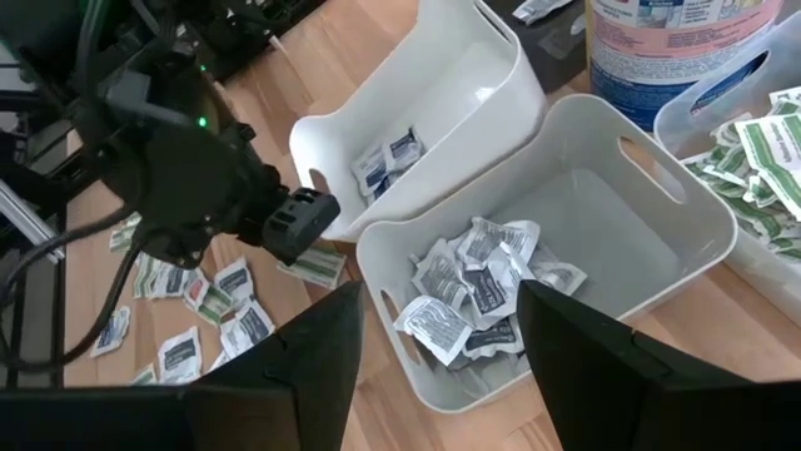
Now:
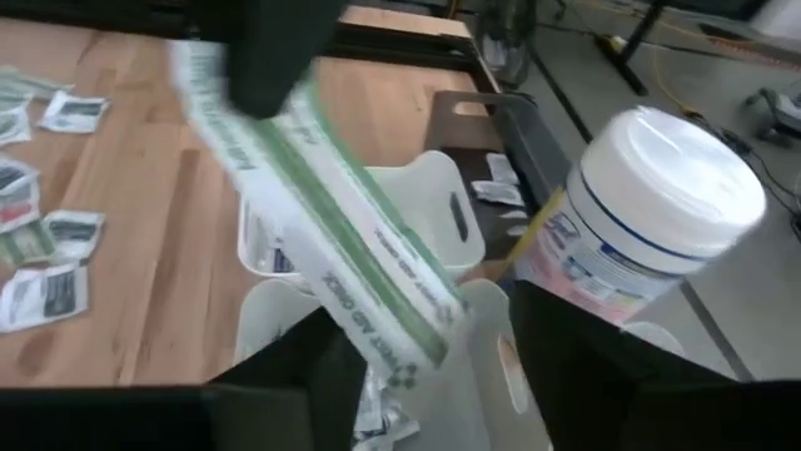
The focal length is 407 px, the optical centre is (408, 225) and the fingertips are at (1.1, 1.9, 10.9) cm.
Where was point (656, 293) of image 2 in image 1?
out of view
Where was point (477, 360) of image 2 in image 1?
[605, 173]
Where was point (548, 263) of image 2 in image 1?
[622, 28]
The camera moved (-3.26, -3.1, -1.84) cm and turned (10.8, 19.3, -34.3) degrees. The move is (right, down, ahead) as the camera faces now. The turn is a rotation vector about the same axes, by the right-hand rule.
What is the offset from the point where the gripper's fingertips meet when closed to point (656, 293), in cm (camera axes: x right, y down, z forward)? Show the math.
In image 1: out of view, so can't triangulate
Estimated depth ≈ 27.8 cm
Right of the camera ≈ 17.1 cm
Down from the camera ≈ 4.7 cm
From the fingertips = (right, down, depth) - fingertips = (17.1, 4.7, 27.8) - (1.1, 1.9, 10.9) = (16.0, 2.8, 16.9) cm
Between the fingers? no
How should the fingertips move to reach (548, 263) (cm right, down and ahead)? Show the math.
In image 1: (622, 28)
Lens distortion: small
With the camera's turn undone = (622, 28) rotated by (-10.8, -19.3, 34.3) degrees = (509, 221)
Parallax in y = 221 - 263 = -42 px
Pixels from centre = 221 - 225 = -4 px
Depth = (focal length * move down - pixels from centre * move ahead) / parallax = (407 * (-3.1) - (-4) * (-1.84)) / (-42) = (-1261.7 - 7.36) / (-42) = -1269.06 / (-42) = 30.2 cm
Right of the camera = (x - centre x) * depth / focal length = (548 - 408) * 30.2 / 407 = 10.4 cm
Down from the camera = (y - centre y) * depth / focal length = (263 - 225) * 30.2 / 407 = 2.8 cm
From the fingertips = (right, down, depth) - fingertips = (10.4, 2.8, 30.2) - (1.1, 1.9, 10.9) = (9.3, 0.9, 19.3) cm
Between the fingers? no
